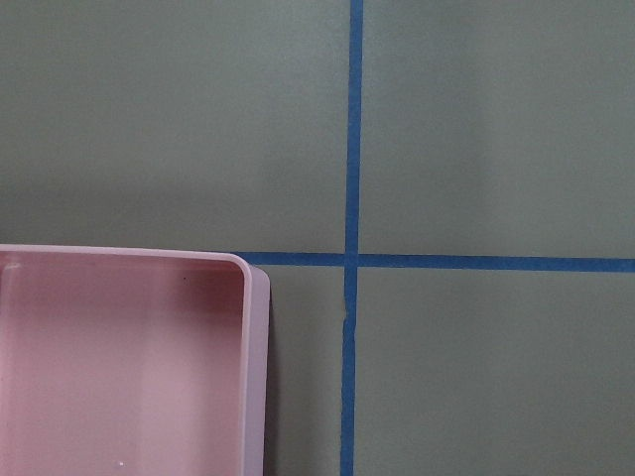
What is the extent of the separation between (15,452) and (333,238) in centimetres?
30.9

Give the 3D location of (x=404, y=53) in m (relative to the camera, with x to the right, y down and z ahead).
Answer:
(0.069, -0.147, 0.368)

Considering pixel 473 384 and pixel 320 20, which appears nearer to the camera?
pixel 473 384

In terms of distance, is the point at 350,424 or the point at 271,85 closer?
the point at 350,424

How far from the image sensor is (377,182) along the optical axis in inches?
14.29

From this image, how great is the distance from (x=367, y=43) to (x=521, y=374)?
0.935ft

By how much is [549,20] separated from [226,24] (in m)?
0.259

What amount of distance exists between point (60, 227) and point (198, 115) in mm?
148

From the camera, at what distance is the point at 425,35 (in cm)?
36.8

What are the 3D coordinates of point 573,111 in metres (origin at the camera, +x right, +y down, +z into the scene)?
(0.198, -0.097, 0.355)

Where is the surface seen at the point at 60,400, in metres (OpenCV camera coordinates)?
(-0.208, 0.132, 0.368)

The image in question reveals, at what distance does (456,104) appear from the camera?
362 millimetres

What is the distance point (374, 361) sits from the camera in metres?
0.354

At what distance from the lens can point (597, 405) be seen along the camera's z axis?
0.339 metres

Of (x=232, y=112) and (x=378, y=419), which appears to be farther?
(x=232, y=112)

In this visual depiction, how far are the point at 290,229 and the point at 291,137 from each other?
0.075 meters

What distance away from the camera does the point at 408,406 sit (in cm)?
34.9

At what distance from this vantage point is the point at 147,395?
1.191ft

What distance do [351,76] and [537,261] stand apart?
205 millimetres

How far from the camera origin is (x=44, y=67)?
39.2 centimetres

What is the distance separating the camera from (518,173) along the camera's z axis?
35.5cm
